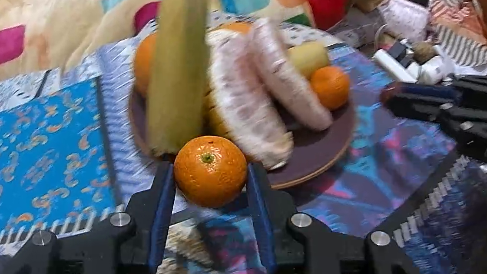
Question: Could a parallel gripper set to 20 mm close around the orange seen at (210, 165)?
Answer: No

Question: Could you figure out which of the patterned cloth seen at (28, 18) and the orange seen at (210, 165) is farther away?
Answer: The patterned cloth

